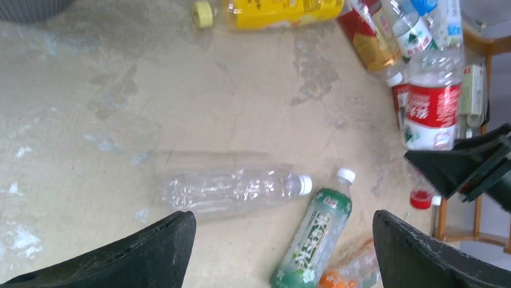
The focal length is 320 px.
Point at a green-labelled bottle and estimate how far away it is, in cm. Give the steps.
Location: (313, 238)
Endpoints: (298, 227), (336, 244)
Size in pixels = sqrt((336 - 298)**2 + (244 - 227)**2) = 42 px
Physical size ~ 6.3 cm
Depth = focal length * physical size / size in pixels = 320 * 6.3 / 42 = 48.0 cm
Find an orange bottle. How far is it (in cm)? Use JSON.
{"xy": [339, 283], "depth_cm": 50.4}
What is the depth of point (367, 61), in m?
0.56
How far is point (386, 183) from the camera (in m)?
0.64
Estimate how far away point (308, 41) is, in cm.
52.0
